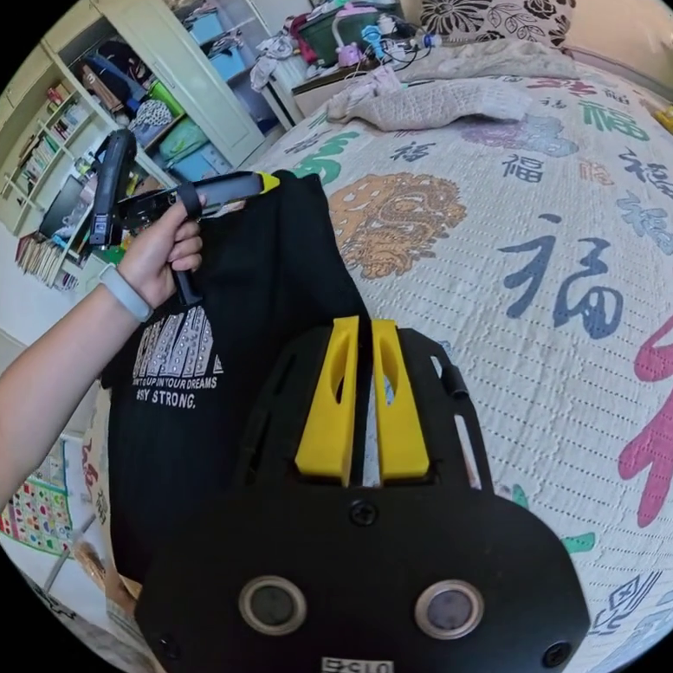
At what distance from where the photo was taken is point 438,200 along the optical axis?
23.0 cm

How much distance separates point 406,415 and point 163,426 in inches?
14.30

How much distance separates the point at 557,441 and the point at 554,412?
19mm

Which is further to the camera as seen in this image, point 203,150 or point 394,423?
point 203,150

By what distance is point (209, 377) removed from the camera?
0.916ft

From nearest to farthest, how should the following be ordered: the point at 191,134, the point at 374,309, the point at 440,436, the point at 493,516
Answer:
1. the point at 493,516
2. the point at 440,436
3. the point at 374,309
4. the point at 191,134

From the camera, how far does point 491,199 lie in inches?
7.82

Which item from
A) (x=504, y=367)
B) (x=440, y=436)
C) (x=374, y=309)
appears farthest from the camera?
(x=374, y=309)

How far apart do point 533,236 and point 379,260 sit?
15.4 centimetres

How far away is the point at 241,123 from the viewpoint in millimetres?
1587

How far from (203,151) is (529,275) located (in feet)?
8.322

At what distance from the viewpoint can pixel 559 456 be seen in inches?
3.99

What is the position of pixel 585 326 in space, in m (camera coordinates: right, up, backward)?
(0.182, 0.005, -0.118)

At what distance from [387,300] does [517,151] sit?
294mm

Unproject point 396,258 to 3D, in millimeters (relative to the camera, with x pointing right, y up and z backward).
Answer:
(57, 76, -223)

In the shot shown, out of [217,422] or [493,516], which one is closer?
[493,516]

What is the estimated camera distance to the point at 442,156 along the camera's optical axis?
0.260 m

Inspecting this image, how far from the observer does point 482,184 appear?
8.32 inches

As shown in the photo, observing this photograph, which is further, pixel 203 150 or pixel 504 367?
pixel 203 150

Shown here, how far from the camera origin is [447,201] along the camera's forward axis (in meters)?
0.224

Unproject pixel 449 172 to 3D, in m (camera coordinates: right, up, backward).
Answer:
(0.137, 0.207, -0.241)

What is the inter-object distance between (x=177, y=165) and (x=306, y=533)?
2554 millimetres

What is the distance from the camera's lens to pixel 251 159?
1.850m
